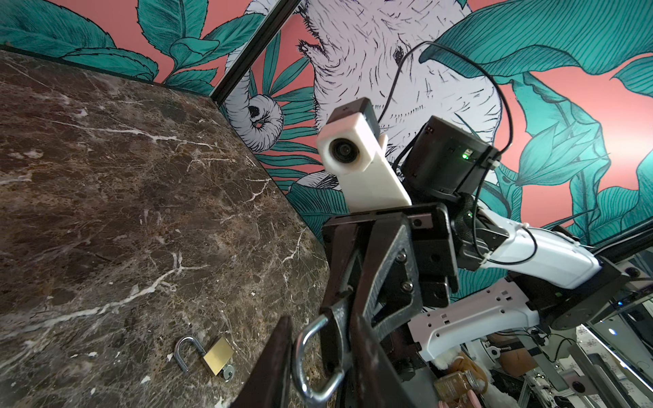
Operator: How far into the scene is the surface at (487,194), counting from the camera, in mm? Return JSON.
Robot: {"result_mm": 632}
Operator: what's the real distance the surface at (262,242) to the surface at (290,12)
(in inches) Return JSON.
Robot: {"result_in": 24.3}
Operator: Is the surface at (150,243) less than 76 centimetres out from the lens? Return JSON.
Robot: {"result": true}
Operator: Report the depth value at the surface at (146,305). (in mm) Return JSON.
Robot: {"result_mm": 273}
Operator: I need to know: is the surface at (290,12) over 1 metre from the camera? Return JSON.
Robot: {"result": false}
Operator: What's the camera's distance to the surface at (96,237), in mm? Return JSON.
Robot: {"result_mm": 274}
